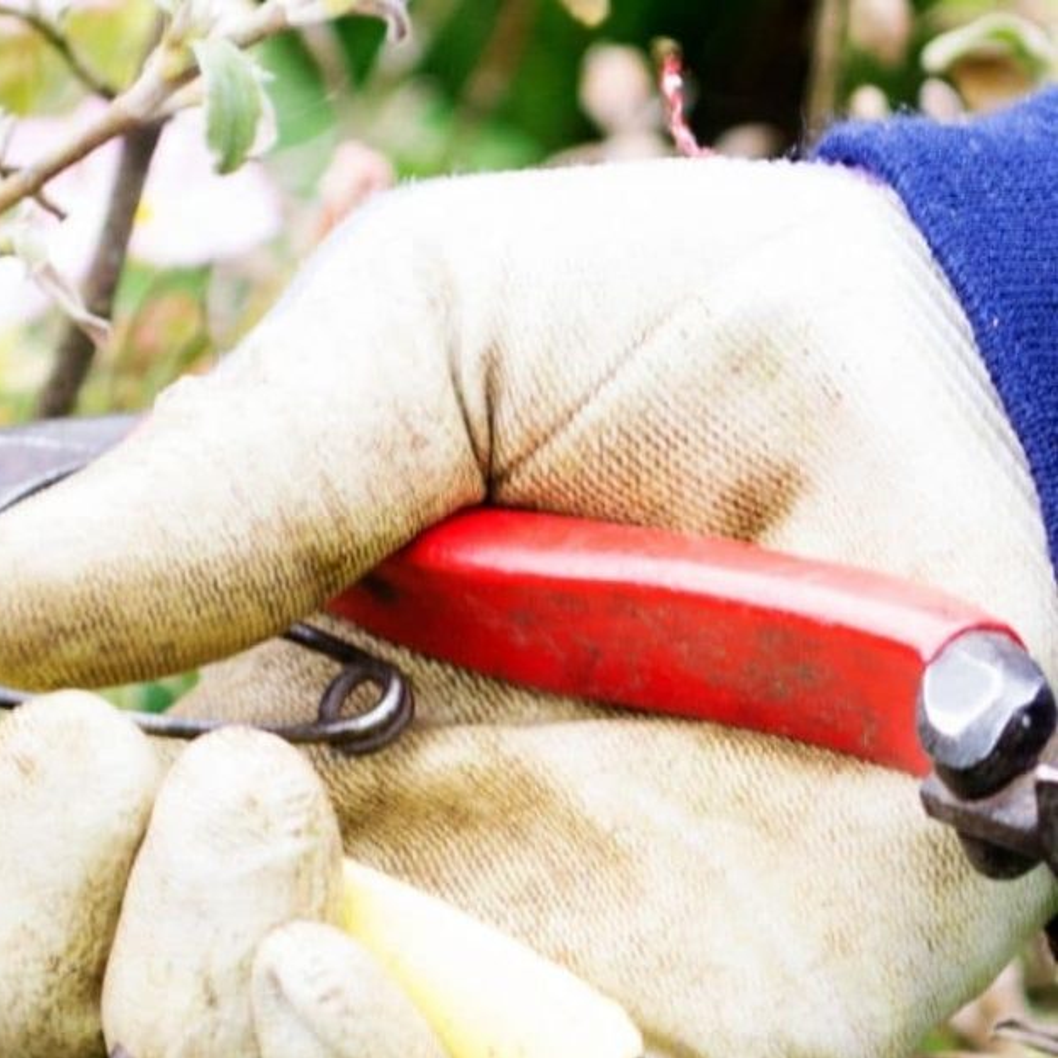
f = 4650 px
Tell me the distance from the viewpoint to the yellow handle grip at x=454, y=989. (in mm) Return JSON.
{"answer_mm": 496}
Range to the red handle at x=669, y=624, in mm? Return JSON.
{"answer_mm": 533}
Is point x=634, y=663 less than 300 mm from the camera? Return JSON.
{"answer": false}
